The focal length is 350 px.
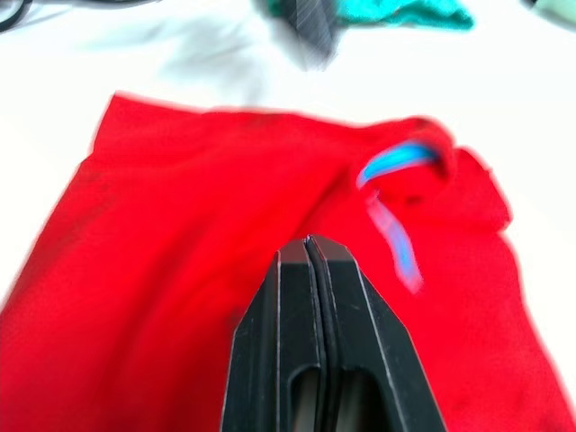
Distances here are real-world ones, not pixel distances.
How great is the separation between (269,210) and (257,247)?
0.066 ft

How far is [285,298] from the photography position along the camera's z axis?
66 millimetres

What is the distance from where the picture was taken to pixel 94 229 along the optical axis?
0.440 ft

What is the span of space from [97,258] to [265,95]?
151mm

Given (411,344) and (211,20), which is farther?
(211,20)

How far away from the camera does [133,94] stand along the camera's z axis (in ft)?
0.708

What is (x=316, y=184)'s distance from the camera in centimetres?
16.2

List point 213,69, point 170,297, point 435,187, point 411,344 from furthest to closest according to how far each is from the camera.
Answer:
point 213,69
point 435,187
point 170,297
point 411,344

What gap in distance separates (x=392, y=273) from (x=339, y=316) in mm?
86

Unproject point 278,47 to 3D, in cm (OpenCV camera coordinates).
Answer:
(-0.8, -13.0, 27.4)

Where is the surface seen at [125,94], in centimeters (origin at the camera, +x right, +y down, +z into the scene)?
(-9.2, -6.7, 19.7)

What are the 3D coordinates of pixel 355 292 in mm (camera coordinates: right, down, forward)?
(13, 15, 68)

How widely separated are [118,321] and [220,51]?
214mm

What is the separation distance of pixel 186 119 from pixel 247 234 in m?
0.087

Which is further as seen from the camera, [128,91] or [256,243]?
[128,91]

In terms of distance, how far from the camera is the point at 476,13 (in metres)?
0.378

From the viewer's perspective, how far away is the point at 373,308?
0.066m

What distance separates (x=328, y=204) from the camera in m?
0.155

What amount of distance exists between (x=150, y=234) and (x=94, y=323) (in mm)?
37

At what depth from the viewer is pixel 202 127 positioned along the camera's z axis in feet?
0.619

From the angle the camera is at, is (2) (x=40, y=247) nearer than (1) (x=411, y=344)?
No

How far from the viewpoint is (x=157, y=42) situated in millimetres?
259

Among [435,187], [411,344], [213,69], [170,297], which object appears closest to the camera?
[411,344]
